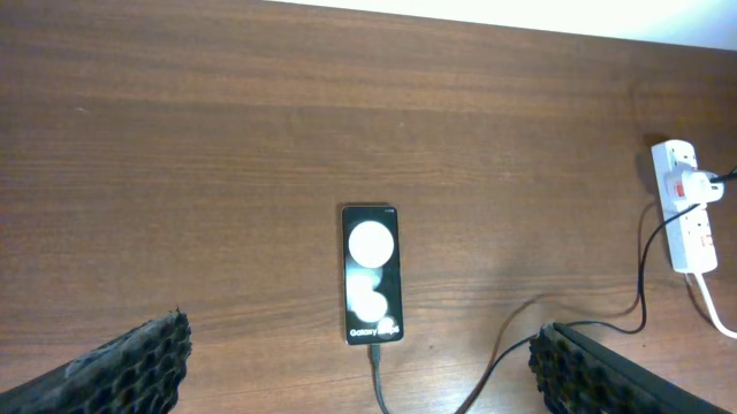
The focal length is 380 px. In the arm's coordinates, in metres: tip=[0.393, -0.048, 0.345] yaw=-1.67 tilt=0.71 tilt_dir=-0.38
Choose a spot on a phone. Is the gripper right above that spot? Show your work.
Phone: pixel (372, 277)
Where the gripper would land: (296, 300)
Offset right in the image ≈ 0.090 m
Offset up in the image ≈ 0.028 m
Image right, in the arm's axes = (cos(yaw), sin(yaw)) = (cos(-1.67), sin(-1.67)) = (-0.099, -0.995)
Image up, in the arm's axes = (-sin(yaw), cos(yaw)) = (0.995, -0.099)
Move = offset right × image right + offset up × image up = 0.090 × (-0.099, -0.995) + 0.028 × (0.995, -0.099) = (0.019, -0.092) m
New position = tip + move = (0.393, -0.048) + (0.019, -0.092) = (0.412, -0.140) m
Distance to move = √(0.019² + (-0.092)²) = 0.094 m
Lined up (within 0.02 m)? 0.094 ≥ 0.02, so no
